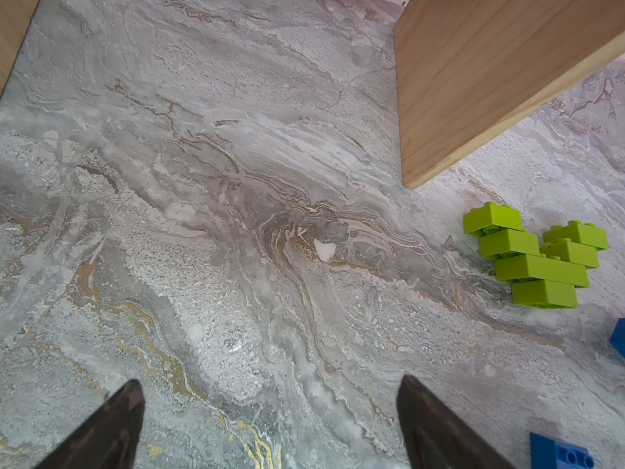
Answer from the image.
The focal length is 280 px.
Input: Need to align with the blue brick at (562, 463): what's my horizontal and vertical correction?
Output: Translate 230 millimetres to the right and 167 millimetres down.
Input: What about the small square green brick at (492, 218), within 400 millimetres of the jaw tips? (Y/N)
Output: Y
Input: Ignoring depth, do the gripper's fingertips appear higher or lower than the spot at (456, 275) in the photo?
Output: In the photo, the gripper's fingertips appear lower than the spot at (456, 275).
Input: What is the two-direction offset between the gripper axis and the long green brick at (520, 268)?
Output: In the gripper's frame, pointing the fingers straight at the long green brick at (520, 268) calls for a shift of 226 millimetres to the right and 58 millimetres down.
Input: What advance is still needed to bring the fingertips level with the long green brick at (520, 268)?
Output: 152 millimetres ahead.
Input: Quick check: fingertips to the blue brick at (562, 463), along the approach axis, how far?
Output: It's 59 millimetres.
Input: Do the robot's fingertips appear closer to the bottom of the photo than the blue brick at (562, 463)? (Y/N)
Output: N.
